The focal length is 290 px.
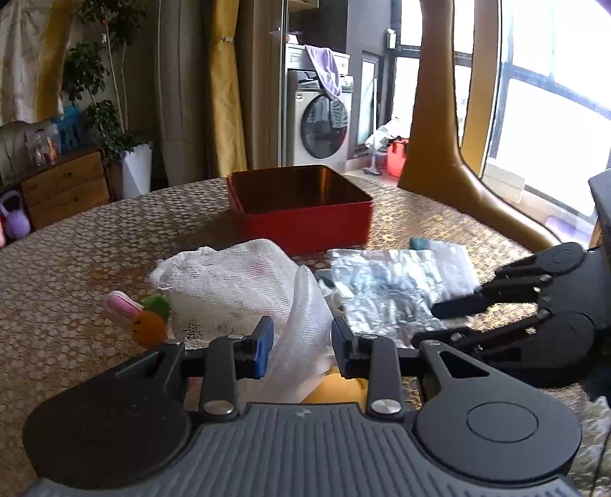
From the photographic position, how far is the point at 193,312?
0.15 meters

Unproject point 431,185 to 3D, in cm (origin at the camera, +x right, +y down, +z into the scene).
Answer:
(38.7, -20.8, 78.2)

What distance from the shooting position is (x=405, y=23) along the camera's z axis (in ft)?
6.34

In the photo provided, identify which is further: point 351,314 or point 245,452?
point 351,314

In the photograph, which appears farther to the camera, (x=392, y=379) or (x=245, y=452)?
(x=392, y=379)

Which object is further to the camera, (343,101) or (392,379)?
(343,101)

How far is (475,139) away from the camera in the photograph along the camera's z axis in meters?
0.82

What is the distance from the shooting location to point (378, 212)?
0.49 metres

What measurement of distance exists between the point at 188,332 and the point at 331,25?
240.3 centimetres

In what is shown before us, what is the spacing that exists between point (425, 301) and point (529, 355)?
0.488 ft

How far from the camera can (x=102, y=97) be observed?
45.18 inches

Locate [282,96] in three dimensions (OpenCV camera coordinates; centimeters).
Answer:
(-11.5, -87.4, 141.4)

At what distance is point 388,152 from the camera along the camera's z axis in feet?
7.57

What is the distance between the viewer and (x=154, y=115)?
56.21 inches

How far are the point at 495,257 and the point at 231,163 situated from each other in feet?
4.78

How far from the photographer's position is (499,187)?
1769 millimetres

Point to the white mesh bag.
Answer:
(244,291)

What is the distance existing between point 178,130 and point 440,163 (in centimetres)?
138.9
